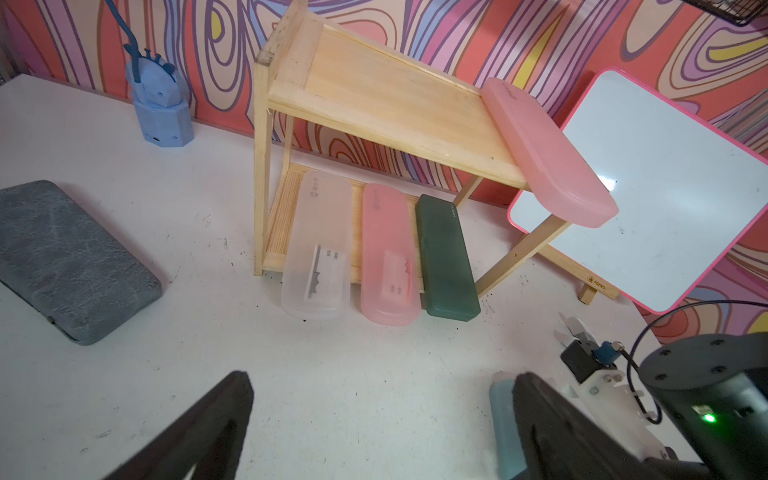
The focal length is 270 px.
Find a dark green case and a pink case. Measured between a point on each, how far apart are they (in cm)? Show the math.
Dark green case: at (446, 271), depth ≈ 37.4 cm
Pink case: at (390, 302), depth ≈ 32.3 cm
Offset across the image ≈ 8.4 cm
Depth offset = 37.4 - 32.3 = 5.1 cm
Distance = √(offset across the image² + depth offset²) = √(8.4² + 5.1²) = 9.8 cm
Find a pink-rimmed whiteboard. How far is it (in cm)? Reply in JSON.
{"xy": [684, 179], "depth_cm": 45.0}
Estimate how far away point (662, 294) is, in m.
0.494
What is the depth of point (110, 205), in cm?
30.8
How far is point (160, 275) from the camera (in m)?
0.285
